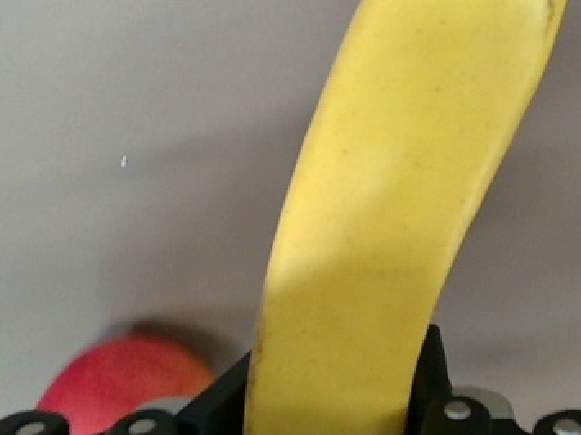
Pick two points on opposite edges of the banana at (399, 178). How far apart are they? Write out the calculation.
Real size ≈ 3.2 cm
Edges: (303, 145), (478, 205)
Size in pixels = √((478 − 303)² + (205 − 145)²) = 185 px
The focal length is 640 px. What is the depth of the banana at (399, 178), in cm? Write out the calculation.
Distance from the camera = focal length × real size / size in pixels = 640 × 3.2 / 185 = 11.1 cm
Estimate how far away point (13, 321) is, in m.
0.293
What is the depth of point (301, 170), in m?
0.112
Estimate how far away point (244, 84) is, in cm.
23.1
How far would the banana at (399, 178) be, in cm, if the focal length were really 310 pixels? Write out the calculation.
Distance from the camera = focal length × real size / size in pixels = 310 × 3.2 / 185 = 5.4 cm
